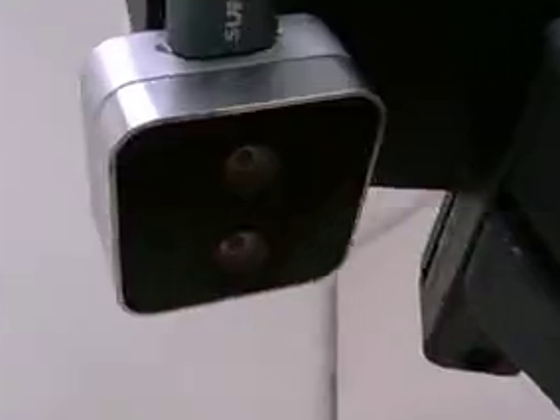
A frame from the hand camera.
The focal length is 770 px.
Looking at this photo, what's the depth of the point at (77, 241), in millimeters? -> 621 millimeters.
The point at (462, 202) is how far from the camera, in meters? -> 0.139 meters.
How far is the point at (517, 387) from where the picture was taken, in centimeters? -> 65.1 centimeters.
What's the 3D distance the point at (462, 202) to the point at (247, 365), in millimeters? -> 599 millimeters.
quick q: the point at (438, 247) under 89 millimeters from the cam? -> No.
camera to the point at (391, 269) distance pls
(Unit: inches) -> 36.6 inches.
